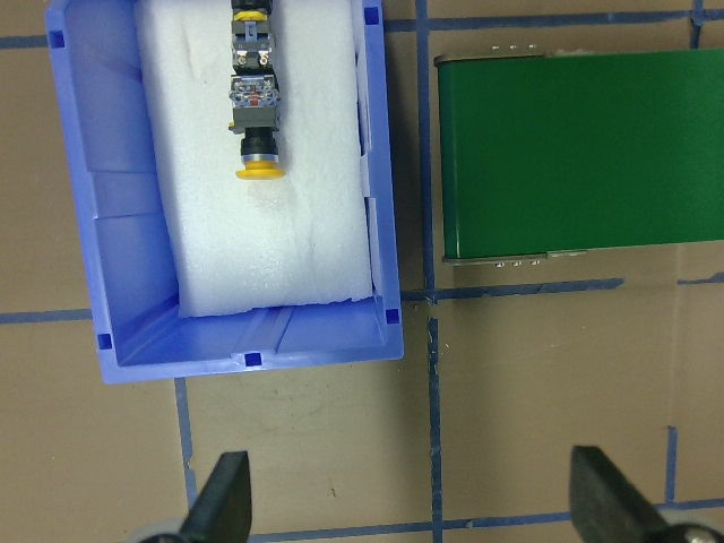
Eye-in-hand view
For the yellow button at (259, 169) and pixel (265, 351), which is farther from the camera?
yellow button at (259, 169)
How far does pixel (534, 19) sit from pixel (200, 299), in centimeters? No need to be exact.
37
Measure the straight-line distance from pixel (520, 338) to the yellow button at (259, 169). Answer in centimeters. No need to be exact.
29
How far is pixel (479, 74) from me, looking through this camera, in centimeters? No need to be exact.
39
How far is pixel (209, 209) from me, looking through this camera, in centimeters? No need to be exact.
43
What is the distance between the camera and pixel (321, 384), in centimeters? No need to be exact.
50
